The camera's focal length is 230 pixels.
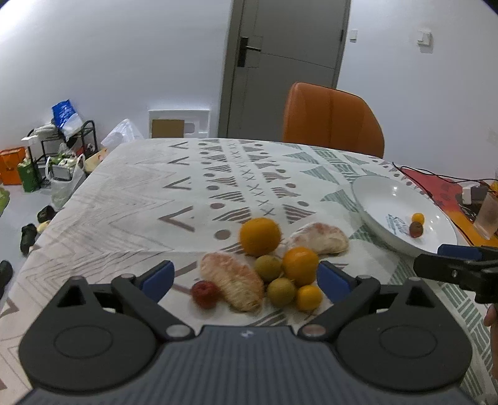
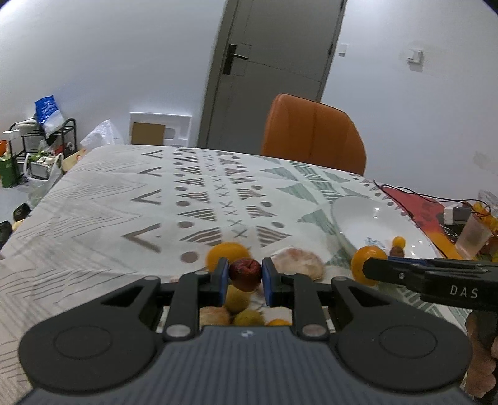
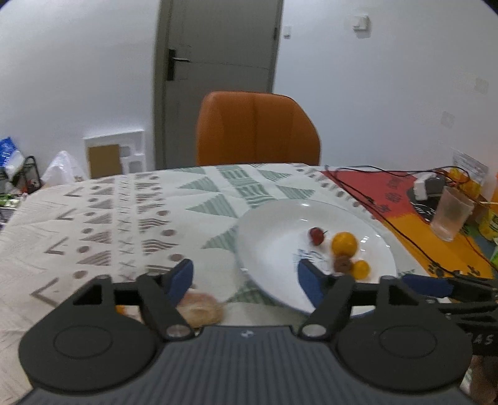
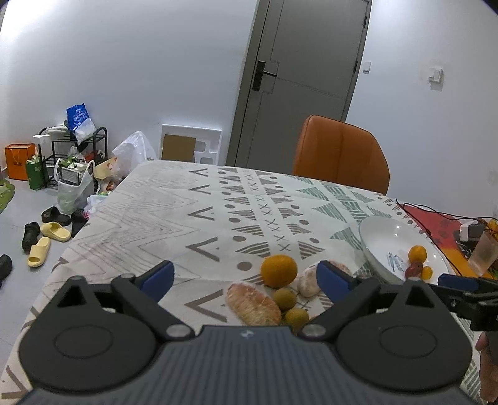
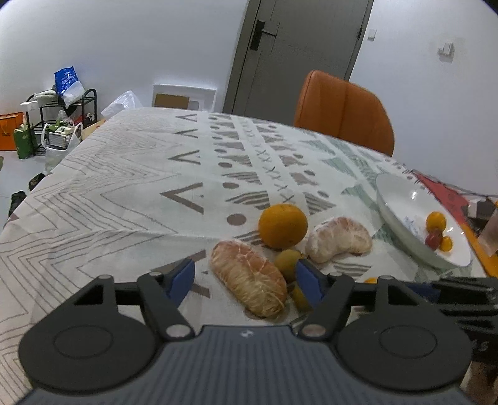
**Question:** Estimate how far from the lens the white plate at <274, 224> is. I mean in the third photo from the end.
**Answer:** about 31.5 cm

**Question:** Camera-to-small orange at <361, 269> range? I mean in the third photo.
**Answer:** about 24.9 cm

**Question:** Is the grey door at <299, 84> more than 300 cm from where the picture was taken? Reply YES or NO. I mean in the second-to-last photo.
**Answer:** NO

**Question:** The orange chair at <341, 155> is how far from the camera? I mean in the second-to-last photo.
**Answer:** about 85.4 cm

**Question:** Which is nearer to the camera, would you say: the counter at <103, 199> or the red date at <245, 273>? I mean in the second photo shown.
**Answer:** the red date

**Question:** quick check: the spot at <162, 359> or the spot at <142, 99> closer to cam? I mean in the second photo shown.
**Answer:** the spot at <162, 359>

